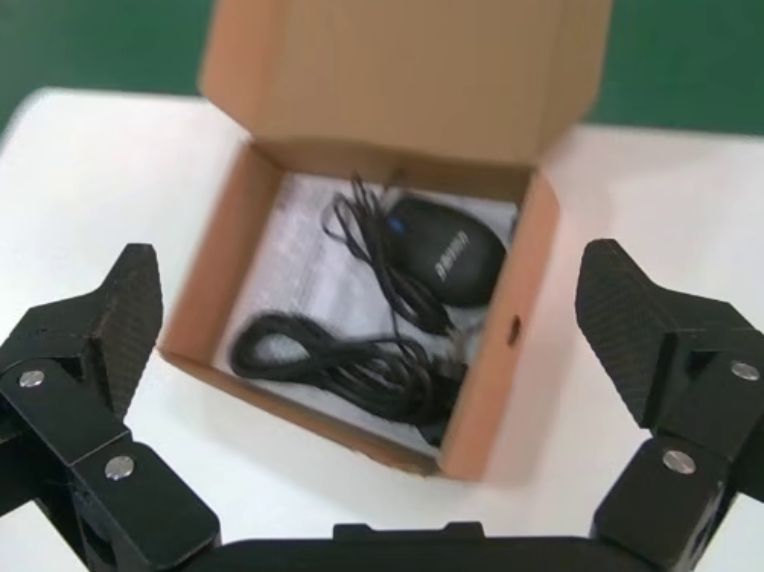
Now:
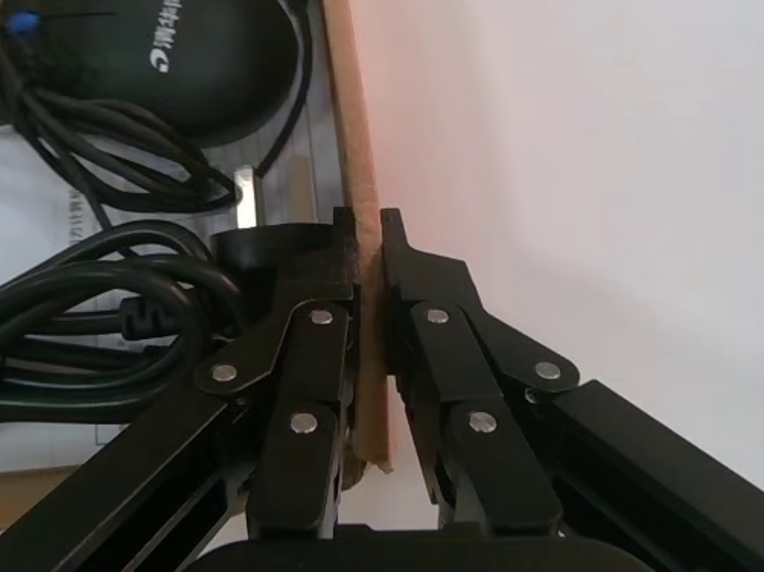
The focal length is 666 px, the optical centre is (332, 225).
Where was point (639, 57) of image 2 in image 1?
[750, 314]
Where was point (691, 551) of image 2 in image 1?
on the gripper
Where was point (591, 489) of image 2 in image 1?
on the gripper
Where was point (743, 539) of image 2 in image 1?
on the gripper
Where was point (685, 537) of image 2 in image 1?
on the gripper
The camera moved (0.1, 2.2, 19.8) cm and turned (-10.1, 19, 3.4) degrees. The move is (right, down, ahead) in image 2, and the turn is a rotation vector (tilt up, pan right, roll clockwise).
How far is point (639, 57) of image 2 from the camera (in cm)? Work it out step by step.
Match in image 1: (750, 314)
Lens distortion: small
Corrected for the turn = (750, 314) rotated by (10.1, -19, -3.4) degrees = (486, 176)
Parallax in x = 486 - 639 = -153 px
Pixels from centre = 486 - 332 = 154 px
Depth = (focal length · move right - pixels from centre · move ahead) / parallax = (666 · 0.1 - 154 · 19.8) / (-153) = (66.6 - 3049.2) / (-153) = -2982.6 / (-153) = 19.5 cm
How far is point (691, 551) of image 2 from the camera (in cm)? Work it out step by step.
Match in image 1: it moves with the camera, so can't triangulate
Depth by eye ≈ 7.7 cm
